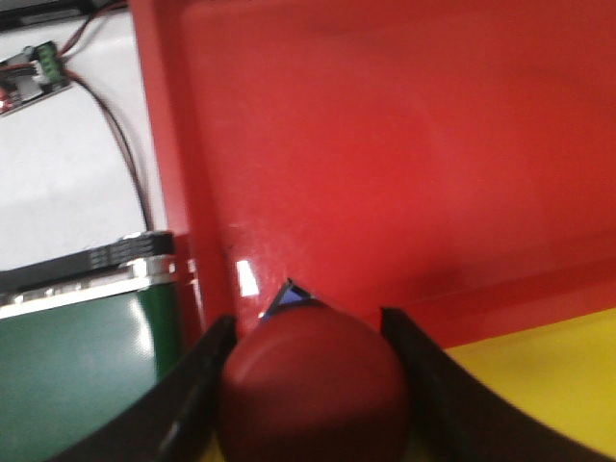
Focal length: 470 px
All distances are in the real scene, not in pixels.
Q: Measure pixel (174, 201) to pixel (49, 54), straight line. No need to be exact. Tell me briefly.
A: I'd say 14 centimeters.
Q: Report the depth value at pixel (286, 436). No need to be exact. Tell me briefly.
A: It's about 8 centimeters away.
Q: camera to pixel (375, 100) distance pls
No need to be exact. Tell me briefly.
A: It's about 30 centimeters away.
